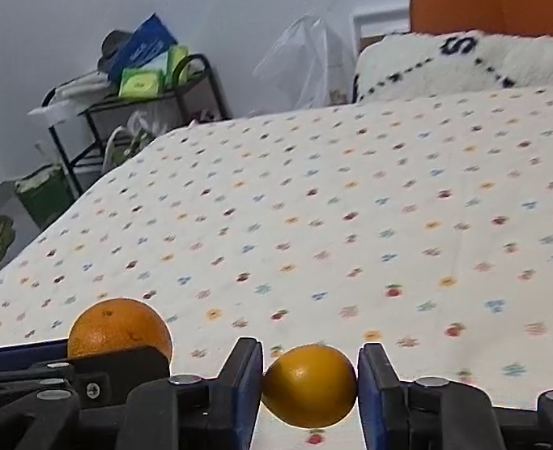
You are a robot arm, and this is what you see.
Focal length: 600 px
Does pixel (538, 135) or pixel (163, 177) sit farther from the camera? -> Pixel (163, 177).
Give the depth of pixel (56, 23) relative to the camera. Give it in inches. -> Approximately 81in.
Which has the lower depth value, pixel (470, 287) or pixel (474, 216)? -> Pixel (470, 287).
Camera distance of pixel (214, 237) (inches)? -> Approximately 15in.
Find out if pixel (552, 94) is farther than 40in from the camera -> No.
